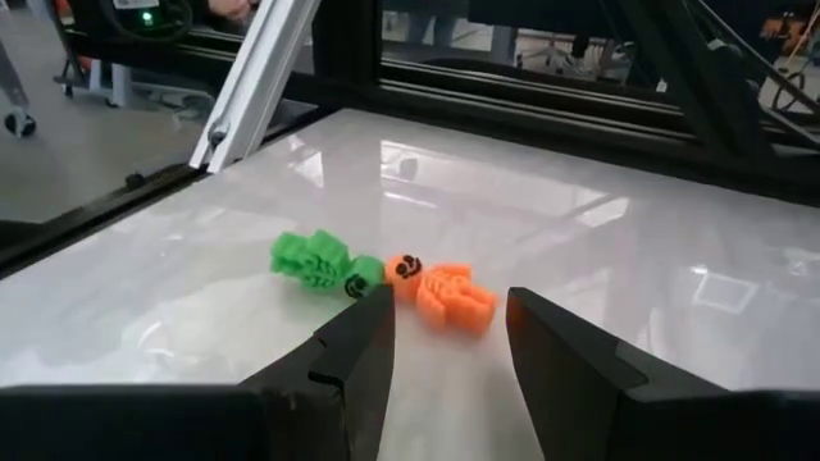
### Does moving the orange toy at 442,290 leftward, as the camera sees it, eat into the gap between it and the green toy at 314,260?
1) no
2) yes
2)

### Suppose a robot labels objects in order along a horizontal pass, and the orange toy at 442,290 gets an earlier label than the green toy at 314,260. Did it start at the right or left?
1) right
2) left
1)

